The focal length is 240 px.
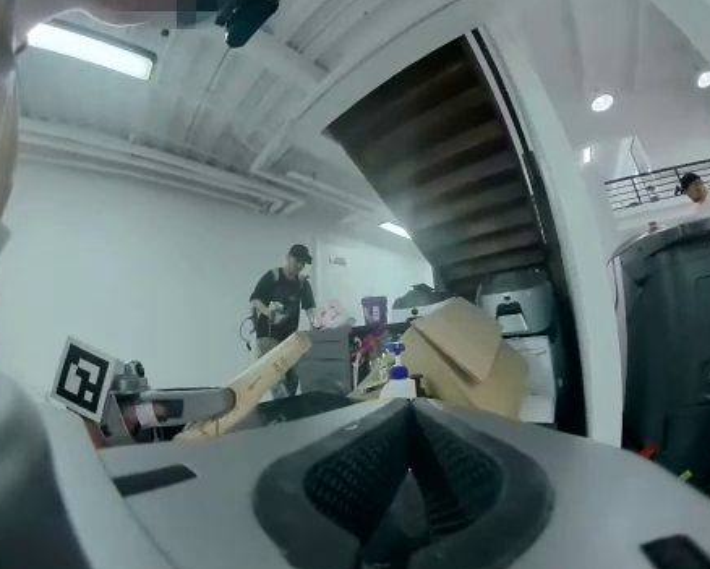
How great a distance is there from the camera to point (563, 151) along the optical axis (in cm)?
59.5

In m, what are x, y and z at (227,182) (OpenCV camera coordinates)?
(-1.351, -1.028, 2.410)

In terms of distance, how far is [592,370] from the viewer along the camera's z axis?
508 millimetres

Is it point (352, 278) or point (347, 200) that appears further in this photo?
point (352, 278)

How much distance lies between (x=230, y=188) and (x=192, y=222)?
60.7 cm

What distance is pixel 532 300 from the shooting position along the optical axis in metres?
1.30

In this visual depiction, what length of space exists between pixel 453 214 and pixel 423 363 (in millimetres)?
1833

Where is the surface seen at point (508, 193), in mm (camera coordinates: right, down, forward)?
(1270, -788, 1731)

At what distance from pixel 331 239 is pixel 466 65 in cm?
278.6

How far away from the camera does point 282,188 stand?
2.73 metres

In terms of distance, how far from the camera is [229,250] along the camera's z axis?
9.250ft

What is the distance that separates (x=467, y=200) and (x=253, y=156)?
2.25 meters

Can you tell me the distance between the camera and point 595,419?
1.562 feet

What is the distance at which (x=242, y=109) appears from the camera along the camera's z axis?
5.986ft

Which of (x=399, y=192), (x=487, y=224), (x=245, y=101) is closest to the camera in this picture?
(x=245, y=101)

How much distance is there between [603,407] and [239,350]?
9.975ft

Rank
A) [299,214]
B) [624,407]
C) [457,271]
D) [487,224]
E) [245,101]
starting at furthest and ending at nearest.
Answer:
[299,214] > [457,271] > [487,224] > [245,101] > [624,407]

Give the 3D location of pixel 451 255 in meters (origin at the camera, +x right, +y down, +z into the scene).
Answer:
(1.081, -0.334, 2.607)

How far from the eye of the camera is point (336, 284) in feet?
11.56

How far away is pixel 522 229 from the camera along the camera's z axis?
195.8cm

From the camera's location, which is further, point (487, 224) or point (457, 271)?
point (457, 271)

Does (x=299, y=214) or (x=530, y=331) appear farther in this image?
(x=299, y=214)

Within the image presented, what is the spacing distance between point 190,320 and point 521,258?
353.9cm
